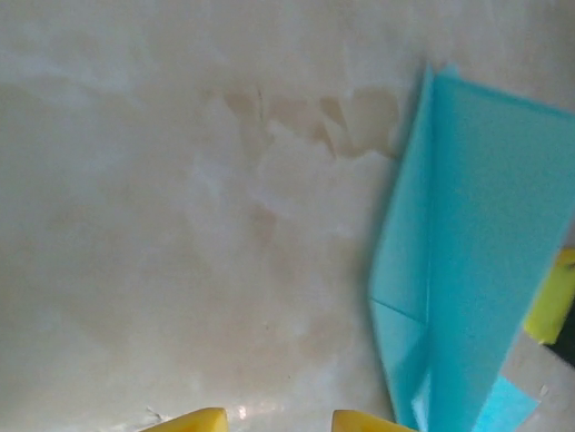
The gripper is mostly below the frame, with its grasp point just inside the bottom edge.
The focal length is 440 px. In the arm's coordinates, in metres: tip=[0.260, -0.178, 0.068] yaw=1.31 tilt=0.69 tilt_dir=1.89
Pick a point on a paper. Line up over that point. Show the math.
Paper: pixel (497, 169)
Spot straight below the gripper: (182, 364)
Gap right in the image ~ 0.110 m
Gap up in the image ~ 0.065 m
Image right, in the arm's axes = (cos(yaw), sin(yaw)) = (cos(1.31), sin(1.31)) = (0.258, 0.966)
Image up, in the arm's axes = (-sin(yaw), cos(yaw)) = (-0.966, 0.258)
Move = gap right * image right + gap up * image up = 0.110 * (0.258, 0.966) + 0.065 * (-0.966, 0.258) = (-0.034, 0.123) m
Target = tip + move = (0.260, -0.178) + (-0.034, 0.123) = (0.226, -0.055) m
Length of the move = sqrt((-0.034)**2 + 0.123**2) = 0.128 m
Lined up to begin with (within 0.02 m)? 0.128 >= 0.02, so no
